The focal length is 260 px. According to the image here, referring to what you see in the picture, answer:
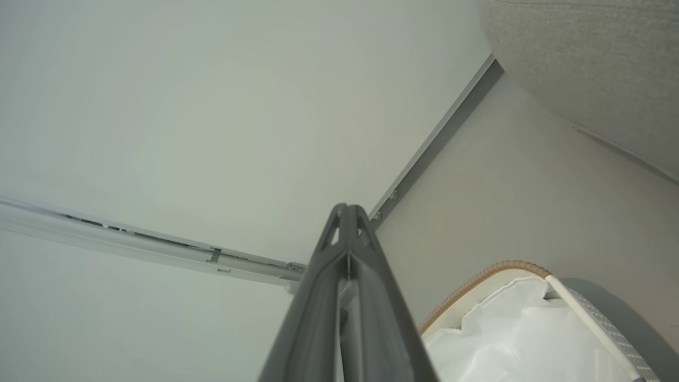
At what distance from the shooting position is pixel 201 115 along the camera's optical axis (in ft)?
1.855

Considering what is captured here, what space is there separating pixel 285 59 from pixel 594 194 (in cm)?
58.2

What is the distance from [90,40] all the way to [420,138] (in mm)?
723

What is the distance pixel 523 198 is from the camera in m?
0.470

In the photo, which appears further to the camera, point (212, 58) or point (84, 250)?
point (84, 250)

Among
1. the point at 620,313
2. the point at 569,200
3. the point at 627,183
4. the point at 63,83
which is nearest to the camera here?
the point at 620,313

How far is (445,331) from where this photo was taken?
0.399 metres

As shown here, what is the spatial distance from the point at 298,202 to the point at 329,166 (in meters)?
0.145

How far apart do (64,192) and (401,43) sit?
2.888 ft

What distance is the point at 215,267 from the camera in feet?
2.372

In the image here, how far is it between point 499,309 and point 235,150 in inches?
24.04

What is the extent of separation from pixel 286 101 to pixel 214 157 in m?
0.227

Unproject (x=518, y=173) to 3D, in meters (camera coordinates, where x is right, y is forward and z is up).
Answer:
(0.345, 0.495, 0.032)

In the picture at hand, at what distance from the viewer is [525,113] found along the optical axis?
1.703 ft

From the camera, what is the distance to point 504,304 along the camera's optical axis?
1.194 feet

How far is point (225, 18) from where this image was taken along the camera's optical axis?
1.542ft

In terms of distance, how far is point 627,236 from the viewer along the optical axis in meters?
0.322

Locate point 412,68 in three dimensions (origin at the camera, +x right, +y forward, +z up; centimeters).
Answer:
(16.1, 56.5, 26.6)

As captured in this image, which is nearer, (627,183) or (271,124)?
(627,183)

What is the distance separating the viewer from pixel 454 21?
1.698 ft

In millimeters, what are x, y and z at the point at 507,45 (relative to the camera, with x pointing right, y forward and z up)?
(176, 265, 151)

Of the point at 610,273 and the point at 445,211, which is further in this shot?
the point at 445,211

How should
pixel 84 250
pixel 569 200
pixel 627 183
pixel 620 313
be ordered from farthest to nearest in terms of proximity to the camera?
1. pixel 84 250
2. pixel 569 200
3. pixel 627 183
4. pixel 620 313
